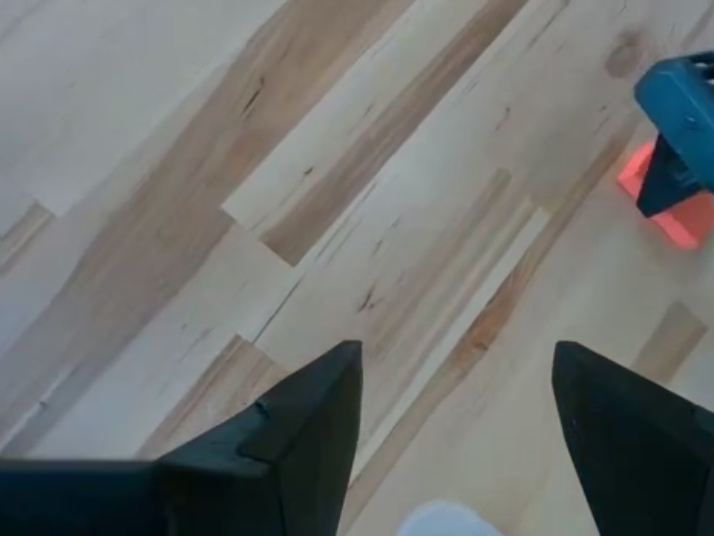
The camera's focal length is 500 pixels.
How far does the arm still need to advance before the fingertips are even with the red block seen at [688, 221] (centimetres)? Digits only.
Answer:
18.7
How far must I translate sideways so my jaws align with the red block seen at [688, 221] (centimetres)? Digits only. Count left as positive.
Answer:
-14.5
